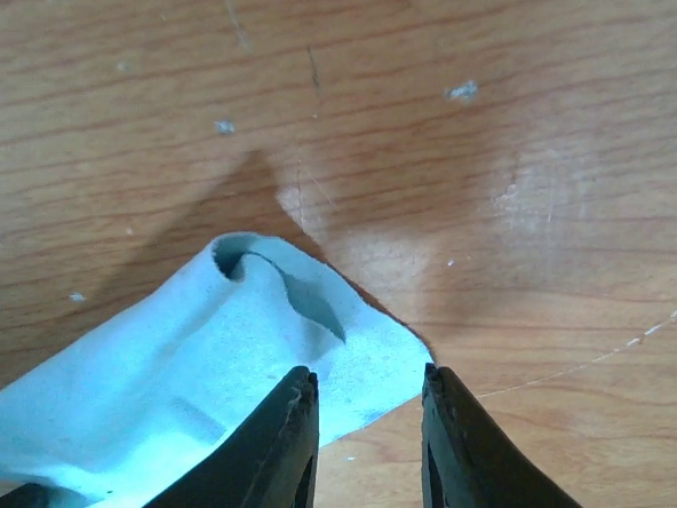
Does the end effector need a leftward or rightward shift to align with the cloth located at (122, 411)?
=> left
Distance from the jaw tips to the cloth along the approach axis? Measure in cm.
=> 0.8
